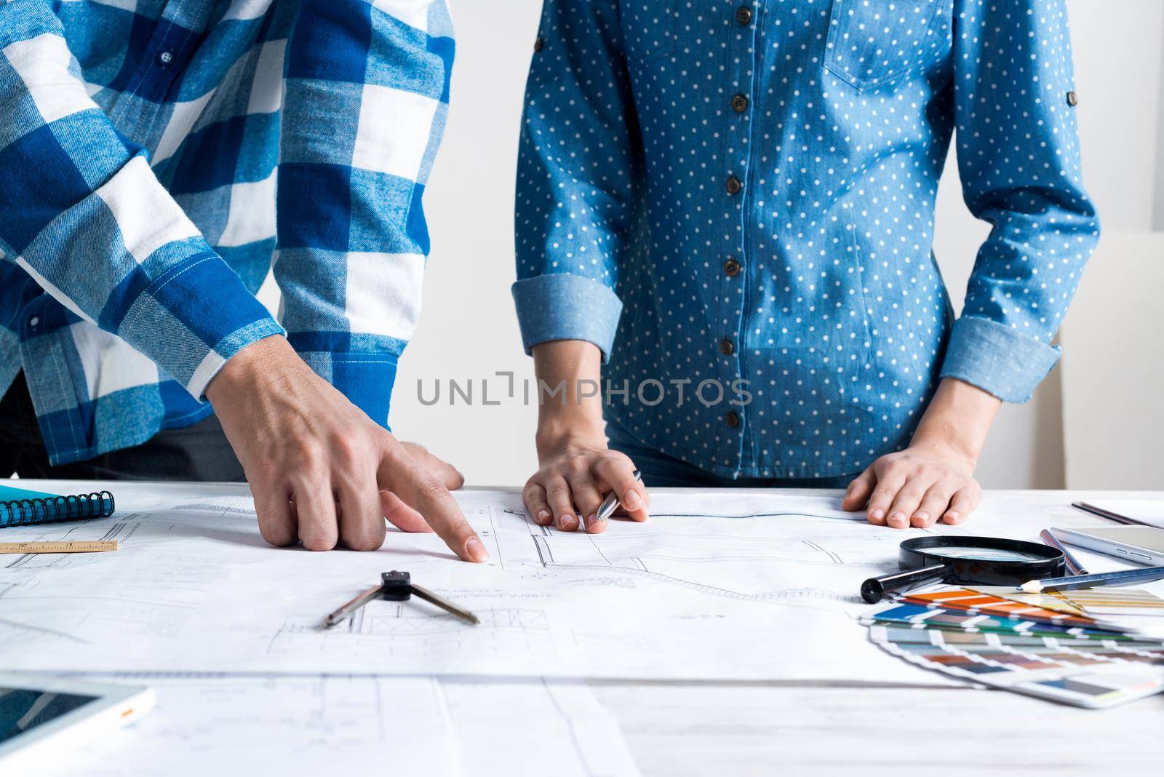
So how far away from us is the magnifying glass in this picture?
about 876 millimeters
